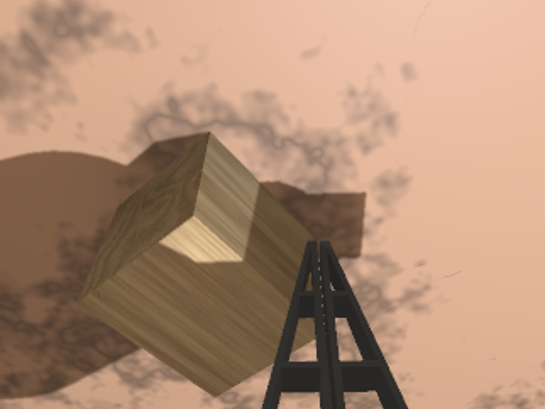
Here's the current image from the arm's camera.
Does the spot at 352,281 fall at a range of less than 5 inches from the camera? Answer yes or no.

no

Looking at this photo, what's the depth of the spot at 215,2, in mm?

approx. 161 millimetres

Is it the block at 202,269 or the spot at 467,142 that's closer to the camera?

the block at 202,269

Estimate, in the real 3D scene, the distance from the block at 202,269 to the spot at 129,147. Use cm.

approx. 6.3 centimetres

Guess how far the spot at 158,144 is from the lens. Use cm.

approx. 18.5 centimetres

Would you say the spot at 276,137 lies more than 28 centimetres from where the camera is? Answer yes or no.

no

